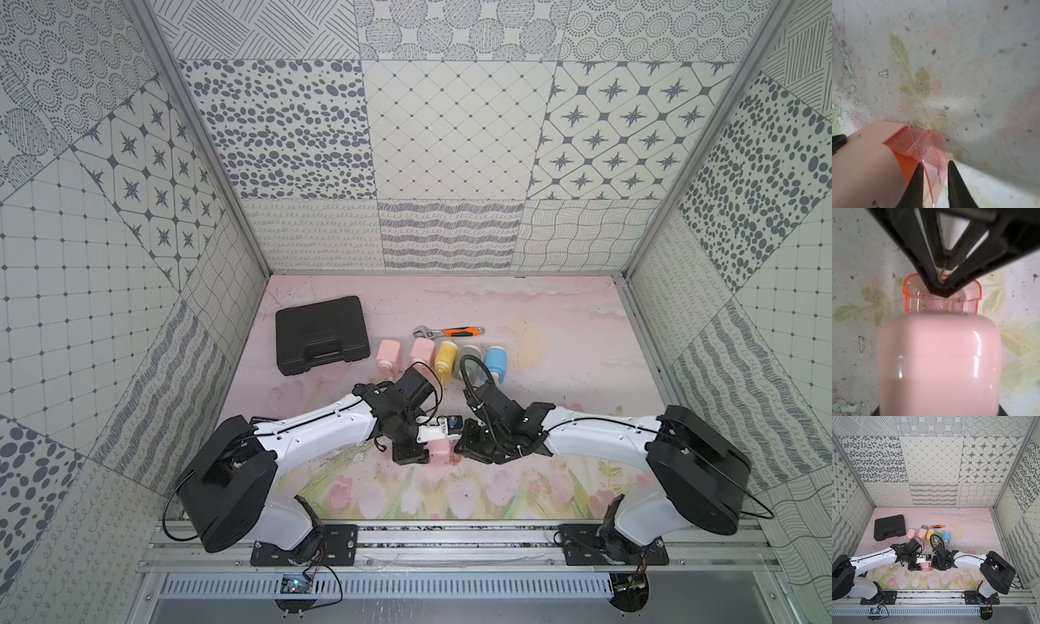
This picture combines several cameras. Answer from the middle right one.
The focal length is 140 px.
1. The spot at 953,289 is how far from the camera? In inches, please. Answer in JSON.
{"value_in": 3.7}
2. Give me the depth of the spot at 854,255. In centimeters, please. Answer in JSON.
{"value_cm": 13.4}
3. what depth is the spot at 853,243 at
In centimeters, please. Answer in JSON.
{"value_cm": 13.3}
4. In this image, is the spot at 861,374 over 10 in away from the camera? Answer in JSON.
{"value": false}
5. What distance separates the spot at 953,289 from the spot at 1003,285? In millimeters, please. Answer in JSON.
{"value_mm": 65}
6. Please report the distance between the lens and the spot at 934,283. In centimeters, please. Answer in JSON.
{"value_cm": 9.3}
